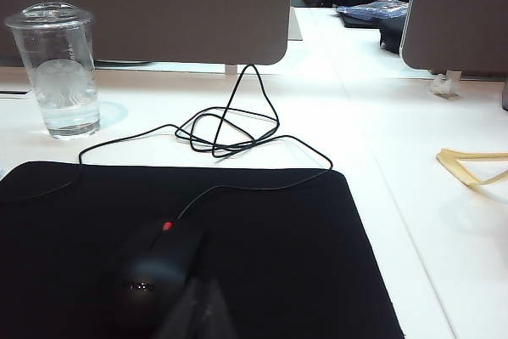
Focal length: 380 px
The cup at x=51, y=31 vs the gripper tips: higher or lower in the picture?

Higher

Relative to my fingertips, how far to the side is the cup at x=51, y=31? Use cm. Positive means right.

-20.4

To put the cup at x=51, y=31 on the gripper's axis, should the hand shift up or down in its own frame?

down

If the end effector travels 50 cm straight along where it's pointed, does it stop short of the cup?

No

